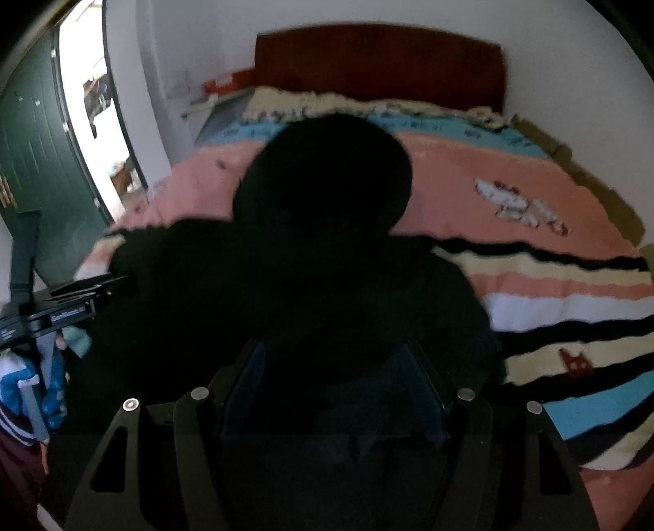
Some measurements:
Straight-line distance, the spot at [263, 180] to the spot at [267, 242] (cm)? 11 centimetres
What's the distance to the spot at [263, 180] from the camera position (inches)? 14 inches
